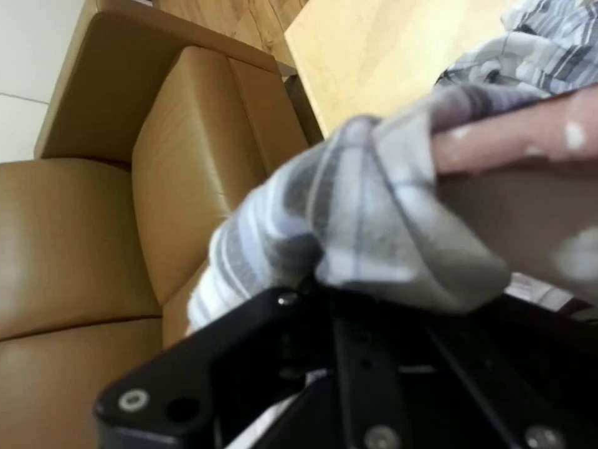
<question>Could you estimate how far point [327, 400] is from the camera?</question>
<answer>About 3.5 inches.</answer>
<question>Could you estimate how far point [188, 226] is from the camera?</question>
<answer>About 45.8 inches.</answer>
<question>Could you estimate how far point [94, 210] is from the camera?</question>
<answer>About 55.0 inches.</answer>
